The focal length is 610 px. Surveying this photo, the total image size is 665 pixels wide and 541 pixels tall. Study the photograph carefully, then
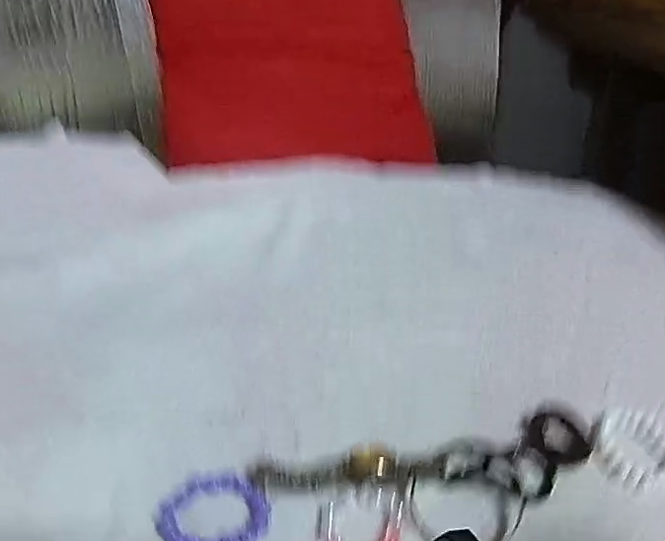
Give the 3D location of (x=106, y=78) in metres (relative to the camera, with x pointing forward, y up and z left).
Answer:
(0.987, 0.352, 0.379)

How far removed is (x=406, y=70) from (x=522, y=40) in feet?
1.004

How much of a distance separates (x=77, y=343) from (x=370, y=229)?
316mm

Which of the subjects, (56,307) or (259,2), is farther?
(259,2)

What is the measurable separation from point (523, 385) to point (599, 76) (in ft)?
3.112

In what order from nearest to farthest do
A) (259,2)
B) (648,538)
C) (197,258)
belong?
(648,538) < (197,258) < (259,2)

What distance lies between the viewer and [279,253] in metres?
0.562

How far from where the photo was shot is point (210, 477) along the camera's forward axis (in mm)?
317

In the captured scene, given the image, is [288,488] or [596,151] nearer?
[288,488]

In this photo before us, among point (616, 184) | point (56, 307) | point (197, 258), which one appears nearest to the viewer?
point (56, 307)

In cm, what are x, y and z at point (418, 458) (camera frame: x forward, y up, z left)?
(33.6, -10.5, -5.3)

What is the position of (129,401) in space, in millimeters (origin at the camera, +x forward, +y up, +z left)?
(368, -84, 130)

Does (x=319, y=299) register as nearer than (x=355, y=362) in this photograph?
No

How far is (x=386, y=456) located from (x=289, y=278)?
8.77 inches

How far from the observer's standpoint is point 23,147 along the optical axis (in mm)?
651

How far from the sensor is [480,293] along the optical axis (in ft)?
1.675

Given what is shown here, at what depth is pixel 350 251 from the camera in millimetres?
572

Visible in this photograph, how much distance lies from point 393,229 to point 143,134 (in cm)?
62.0

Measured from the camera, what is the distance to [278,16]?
0.901 m

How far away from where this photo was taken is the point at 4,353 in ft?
1.338

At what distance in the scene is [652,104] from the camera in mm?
1036

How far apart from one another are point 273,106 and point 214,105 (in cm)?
8.5

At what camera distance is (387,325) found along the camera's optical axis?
458mm
